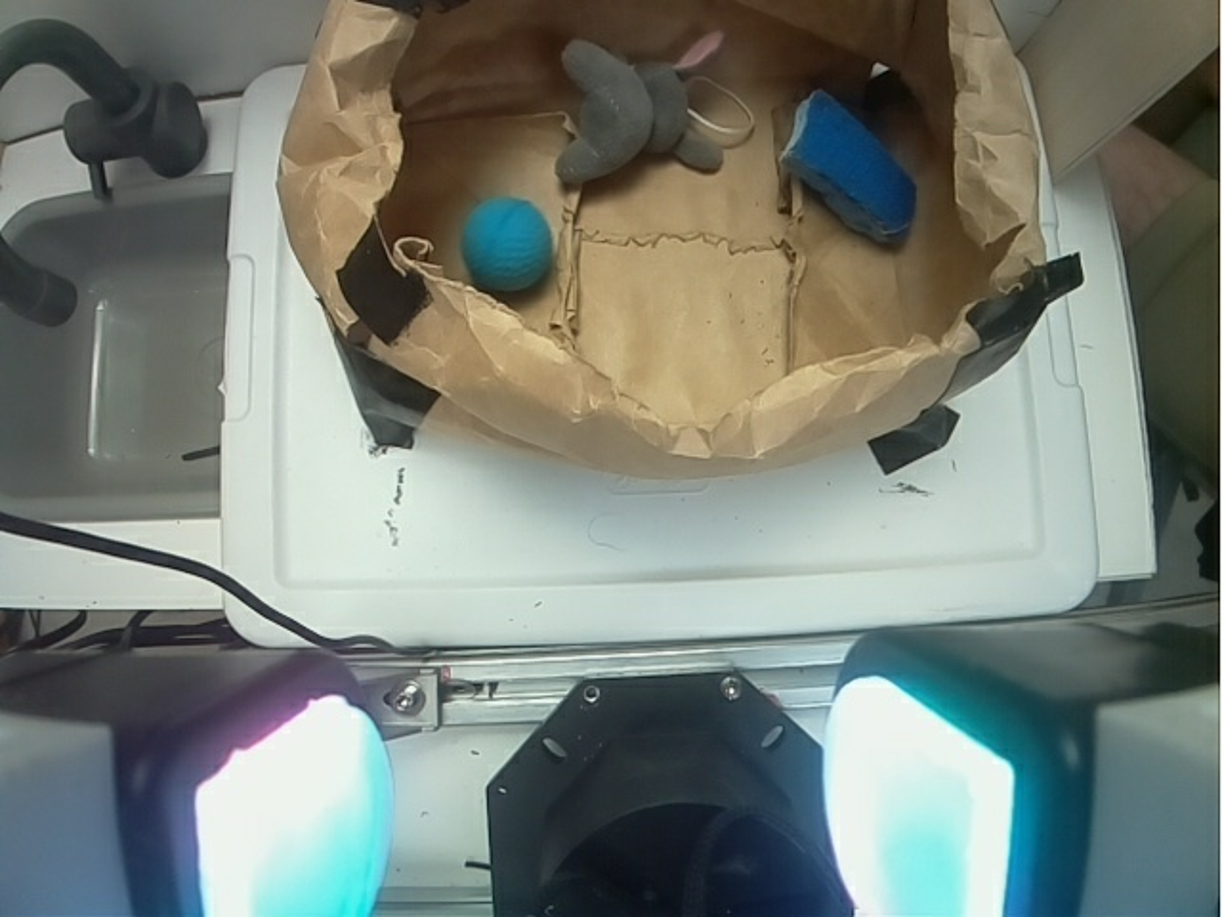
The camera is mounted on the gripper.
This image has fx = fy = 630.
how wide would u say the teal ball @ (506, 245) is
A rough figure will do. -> 4 centimeters.
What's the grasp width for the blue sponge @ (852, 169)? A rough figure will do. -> 3 centimeters.
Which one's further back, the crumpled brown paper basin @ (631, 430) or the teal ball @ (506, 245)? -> The teal ball.
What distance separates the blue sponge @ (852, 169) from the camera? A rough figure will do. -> 27 centimeters.
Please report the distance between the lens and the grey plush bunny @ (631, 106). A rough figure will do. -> 27 centimeters.
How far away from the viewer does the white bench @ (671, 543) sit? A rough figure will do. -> 29 centimeters.
